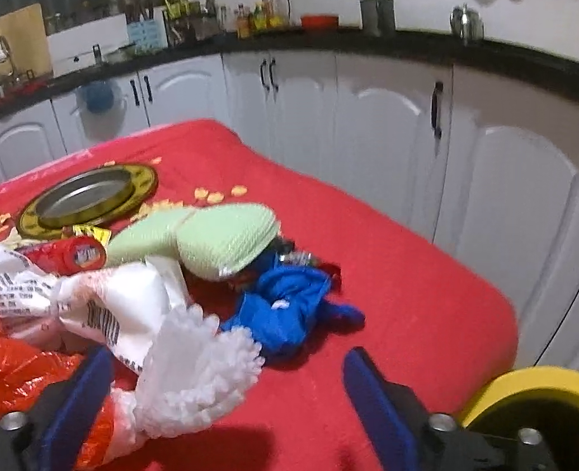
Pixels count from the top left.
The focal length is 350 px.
Would you say the blue bag at (282, 308) is behind point (81, 92), depth-wise, from the camera's view? True or false?
False.
Camera-to-point (184, 418) range? Round it.
About 10 cm.
Judging from the image, how far is point (36, 411) from the white frilled wrapper at (198, 376)? Round it.
About 5 cm.
Estimate the distance between the camera and point (163, 287). Round it.
About 16 cm.
What's farther from the viewpoint: the white frilled wrapper at (198, 376) or point (268, 139)?
Point (268, 139).
Quick one: how much further out is point (241, 447) than point (36, 411)? Round it.
About 8 cm.
